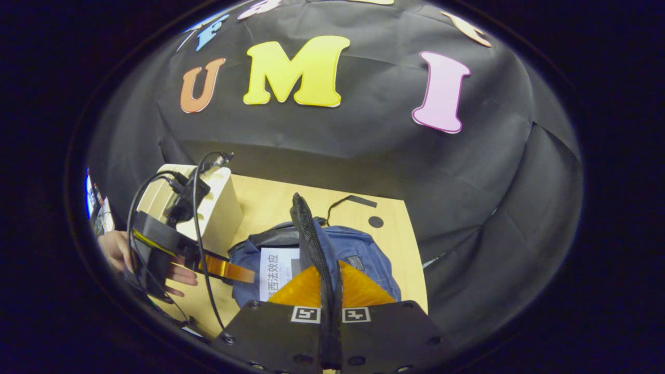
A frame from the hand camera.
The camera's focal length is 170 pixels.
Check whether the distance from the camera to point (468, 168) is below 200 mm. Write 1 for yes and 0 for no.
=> 0
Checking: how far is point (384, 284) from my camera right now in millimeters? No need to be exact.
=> ~352 mm
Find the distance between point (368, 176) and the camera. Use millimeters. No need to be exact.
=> ~614 mm
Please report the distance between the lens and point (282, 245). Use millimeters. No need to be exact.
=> ~424 mm
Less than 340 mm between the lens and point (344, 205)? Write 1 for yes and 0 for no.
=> 0
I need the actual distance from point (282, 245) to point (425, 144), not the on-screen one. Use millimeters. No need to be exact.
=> ~547 mm
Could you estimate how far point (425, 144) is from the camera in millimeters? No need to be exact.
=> ~460 mm
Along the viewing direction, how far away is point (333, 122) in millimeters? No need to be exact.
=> ~488 mm
